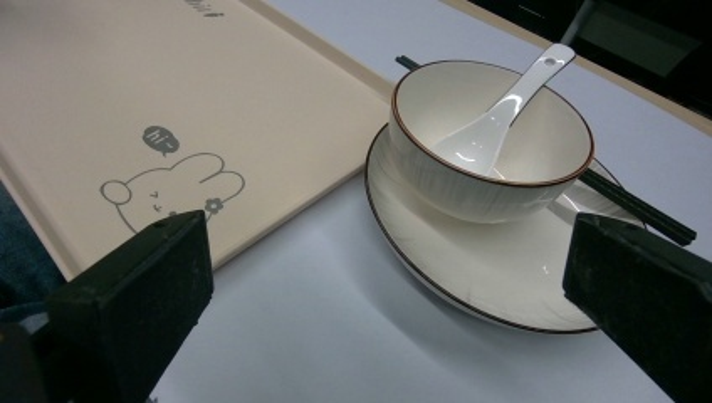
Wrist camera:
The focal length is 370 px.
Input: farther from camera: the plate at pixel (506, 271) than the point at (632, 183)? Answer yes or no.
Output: No.
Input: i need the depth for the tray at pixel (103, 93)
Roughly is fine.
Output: Estimated at 277 millimetres.
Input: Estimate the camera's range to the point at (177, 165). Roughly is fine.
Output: About 240 millimetres from the camera.
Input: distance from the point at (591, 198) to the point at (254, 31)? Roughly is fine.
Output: About 337 millimetres, straight-line.
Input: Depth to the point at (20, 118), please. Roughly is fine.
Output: The depth is 249 millimetres.
